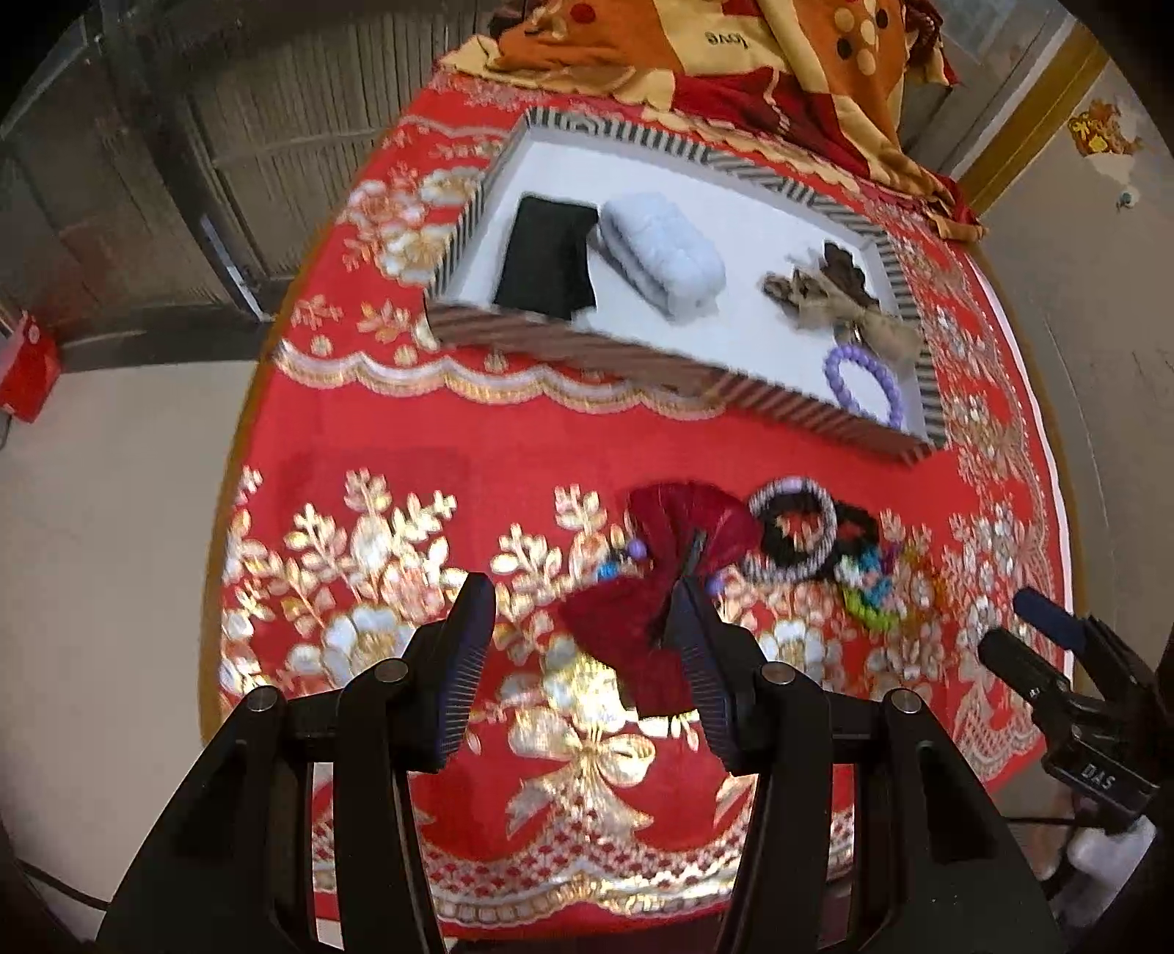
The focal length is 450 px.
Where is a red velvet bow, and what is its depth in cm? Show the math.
Pixel: (617, 617)
Edge pixels: (618, 677), (696, 482)
Span in pixels = √((696 - 618)² + (677 - 482)²) = 210 px
Actual span ≈ 9.0 cm
Distance = focal length · actual span / span in pixels = 450 · 9.0 / 210 = 19.3 cm
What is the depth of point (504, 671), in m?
0.188
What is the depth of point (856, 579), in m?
0.209
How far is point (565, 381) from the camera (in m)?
0.236
